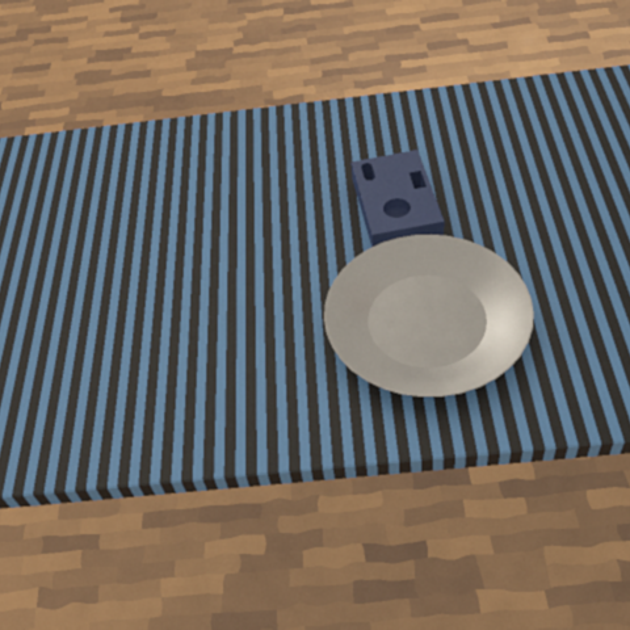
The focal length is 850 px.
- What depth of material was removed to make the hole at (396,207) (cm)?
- 1.6 cm
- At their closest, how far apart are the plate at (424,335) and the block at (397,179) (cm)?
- 0.6 cm
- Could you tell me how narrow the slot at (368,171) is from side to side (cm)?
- 1.6 cm
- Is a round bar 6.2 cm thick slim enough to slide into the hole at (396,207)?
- no
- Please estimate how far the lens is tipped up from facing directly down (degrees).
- 39°
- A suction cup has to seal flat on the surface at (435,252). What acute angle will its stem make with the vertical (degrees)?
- 24°
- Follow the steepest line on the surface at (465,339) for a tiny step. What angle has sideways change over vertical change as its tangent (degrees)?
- 90°
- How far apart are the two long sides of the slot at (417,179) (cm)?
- 1.8 cm
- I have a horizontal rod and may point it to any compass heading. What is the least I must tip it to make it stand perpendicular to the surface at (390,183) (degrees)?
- 90°
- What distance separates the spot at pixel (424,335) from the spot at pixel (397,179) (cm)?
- 25.8 cm
